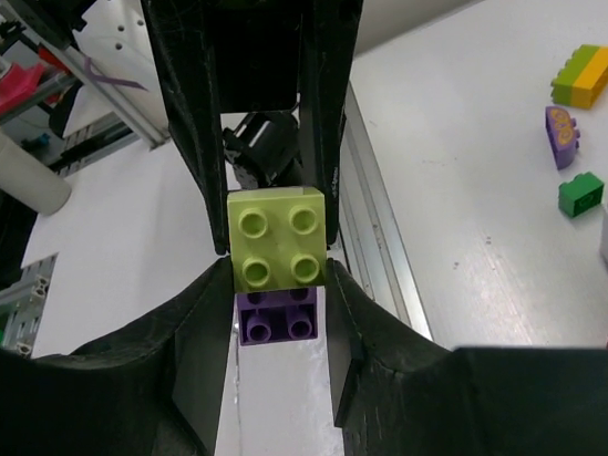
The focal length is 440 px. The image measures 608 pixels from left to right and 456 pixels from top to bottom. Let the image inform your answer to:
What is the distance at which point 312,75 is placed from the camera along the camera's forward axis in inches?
5.95

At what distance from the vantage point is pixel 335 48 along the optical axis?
0.15 meters

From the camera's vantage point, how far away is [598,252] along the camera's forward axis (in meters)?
0.40

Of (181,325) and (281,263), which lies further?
(281,263)

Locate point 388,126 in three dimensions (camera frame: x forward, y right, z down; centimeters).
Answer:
(59.2, 11.5, -13.8)

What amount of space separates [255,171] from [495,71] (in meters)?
0.35

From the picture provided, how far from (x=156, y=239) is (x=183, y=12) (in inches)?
22.44

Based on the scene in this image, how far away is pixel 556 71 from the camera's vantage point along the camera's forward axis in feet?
1.70

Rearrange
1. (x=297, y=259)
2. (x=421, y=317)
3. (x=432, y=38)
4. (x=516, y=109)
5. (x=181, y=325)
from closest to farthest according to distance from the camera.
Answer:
(x=181, y=325)
(x=297, y=259)
(x=421, y=317)
(x=516, y=109)
(x=432, y=38)

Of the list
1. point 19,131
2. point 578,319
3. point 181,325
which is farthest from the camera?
point 19,131

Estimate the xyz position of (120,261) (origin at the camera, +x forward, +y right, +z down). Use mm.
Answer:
(676, -288, 53)

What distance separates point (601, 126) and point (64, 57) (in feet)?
2.35

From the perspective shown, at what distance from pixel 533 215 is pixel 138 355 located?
45.3 centimetres

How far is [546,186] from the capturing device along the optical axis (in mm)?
450

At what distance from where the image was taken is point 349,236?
52.7 centimetres

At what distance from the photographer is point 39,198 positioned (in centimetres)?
79.9

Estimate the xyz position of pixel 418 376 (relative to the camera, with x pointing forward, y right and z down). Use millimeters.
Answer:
(43, 11, 15)

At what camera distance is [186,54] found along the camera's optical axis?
0.461 ft

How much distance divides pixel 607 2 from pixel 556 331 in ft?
1.44

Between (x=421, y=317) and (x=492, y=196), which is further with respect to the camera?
(x=492, y=196)

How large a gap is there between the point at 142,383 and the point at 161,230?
2.118ft

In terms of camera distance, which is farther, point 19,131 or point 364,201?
point 19,131

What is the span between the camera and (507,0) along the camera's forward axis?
0.62m
